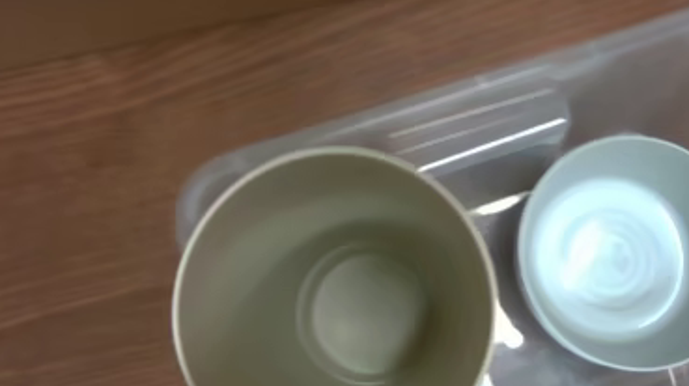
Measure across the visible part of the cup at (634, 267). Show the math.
True size ≈ 12.1 cm
Edges: (618, 366), (656, 138)
Size in the image = √((656 - 618)² + (366 - 138)²) = 231 px
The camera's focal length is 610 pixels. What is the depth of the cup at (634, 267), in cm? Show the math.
Distance from the camera = focal length × true size / size in the image = 610 × 12.1 / 231 = 32.0 cm
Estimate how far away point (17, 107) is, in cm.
39.7
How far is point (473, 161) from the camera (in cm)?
30.4
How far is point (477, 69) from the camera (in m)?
0.40
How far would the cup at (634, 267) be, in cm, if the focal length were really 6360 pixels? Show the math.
Distance from the camera = focal length × true size / size in the image = 6360 × 12.1 / 231 = 333.1 cm
